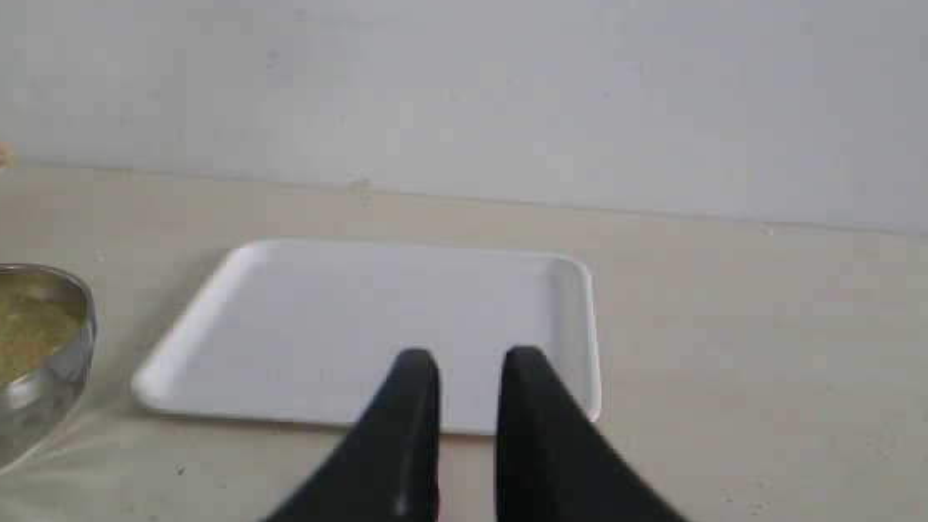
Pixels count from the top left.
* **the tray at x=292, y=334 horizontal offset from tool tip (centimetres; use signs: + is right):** -11.2
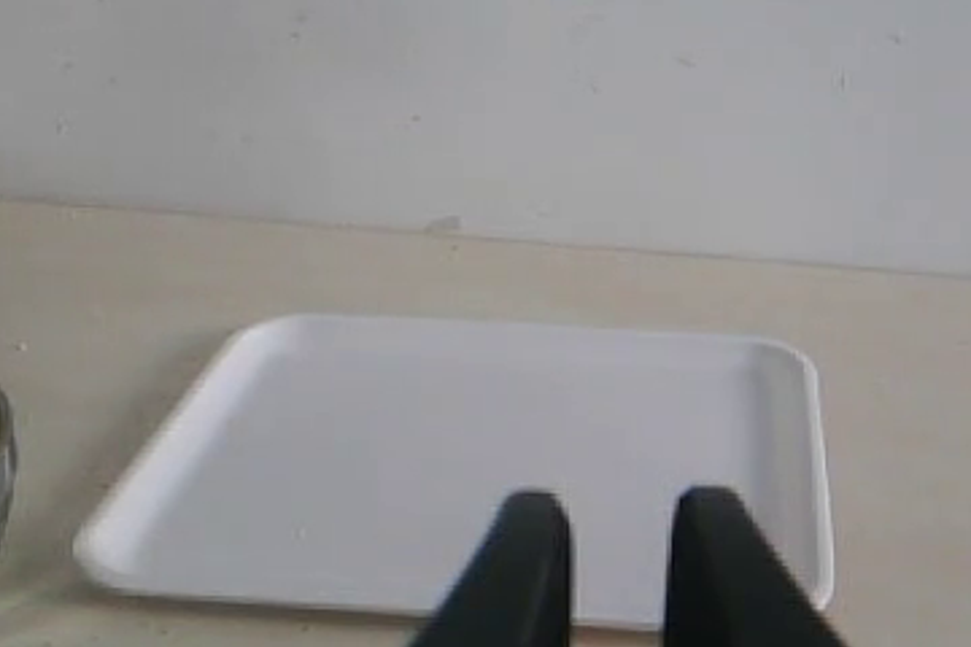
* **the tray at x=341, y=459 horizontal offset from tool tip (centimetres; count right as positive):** -11.0
